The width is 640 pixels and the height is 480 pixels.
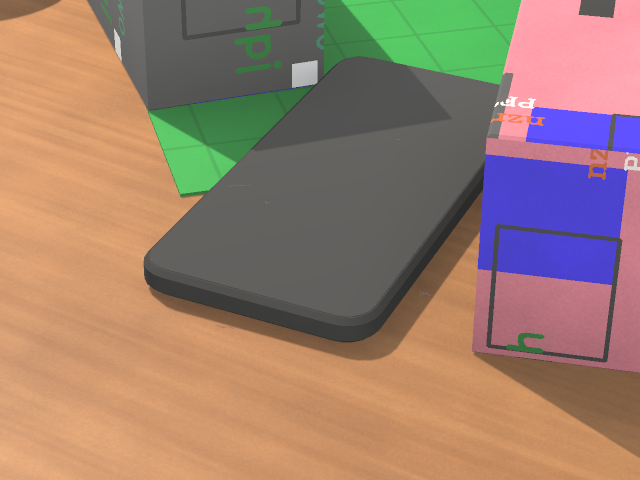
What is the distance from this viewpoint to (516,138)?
1.360ft

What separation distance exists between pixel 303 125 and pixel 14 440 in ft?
0.533

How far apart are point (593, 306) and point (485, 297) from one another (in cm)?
2.8

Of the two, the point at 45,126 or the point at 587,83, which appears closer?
the point at 587,83

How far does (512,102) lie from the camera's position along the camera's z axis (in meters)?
0.430

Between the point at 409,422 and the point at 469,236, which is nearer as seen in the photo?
the point at 409,422

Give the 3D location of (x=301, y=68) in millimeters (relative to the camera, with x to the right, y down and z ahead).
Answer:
(-6, -58, 573)

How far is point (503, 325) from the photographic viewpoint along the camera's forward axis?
44.4 centimetres

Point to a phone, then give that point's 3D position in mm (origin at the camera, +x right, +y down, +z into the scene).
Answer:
(335, 202), at (5, -11, 498)

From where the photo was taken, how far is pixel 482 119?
542mm

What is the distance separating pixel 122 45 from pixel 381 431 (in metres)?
0.215

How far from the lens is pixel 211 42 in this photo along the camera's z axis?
0.556 meters

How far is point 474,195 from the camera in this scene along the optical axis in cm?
51.1

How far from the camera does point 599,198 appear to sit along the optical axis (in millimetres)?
418

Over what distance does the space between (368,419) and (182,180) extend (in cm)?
12.8

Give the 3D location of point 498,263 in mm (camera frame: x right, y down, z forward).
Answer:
(46, 6, 434)

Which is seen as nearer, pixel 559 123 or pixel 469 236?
pixel 559 123

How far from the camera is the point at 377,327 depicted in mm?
454
